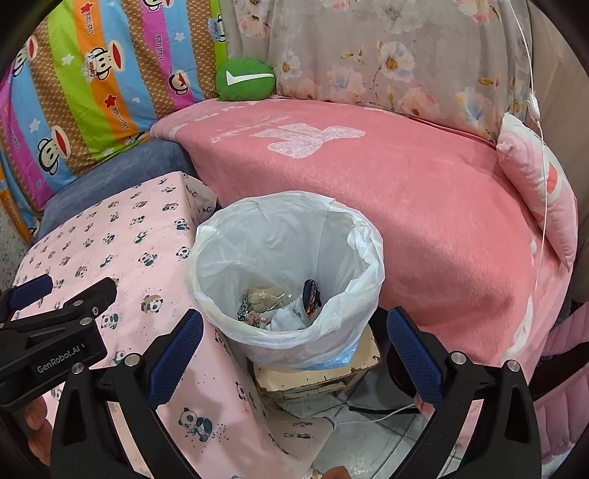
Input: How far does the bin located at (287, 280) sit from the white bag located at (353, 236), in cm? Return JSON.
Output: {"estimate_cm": 21.6}
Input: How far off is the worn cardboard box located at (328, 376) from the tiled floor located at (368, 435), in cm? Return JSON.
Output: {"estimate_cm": 58.5}
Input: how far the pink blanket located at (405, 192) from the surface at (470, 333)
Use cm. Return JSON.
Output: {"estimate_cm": 24.8}
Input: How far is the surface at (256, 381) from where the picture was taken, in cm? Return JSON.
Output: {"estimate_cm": 39.4}
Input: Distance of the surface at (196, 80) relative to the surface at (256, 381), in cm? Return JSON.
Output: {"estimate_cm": 139.5}
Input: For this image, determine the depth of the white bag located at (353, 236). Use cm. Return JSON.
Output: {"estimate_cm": 31.0}
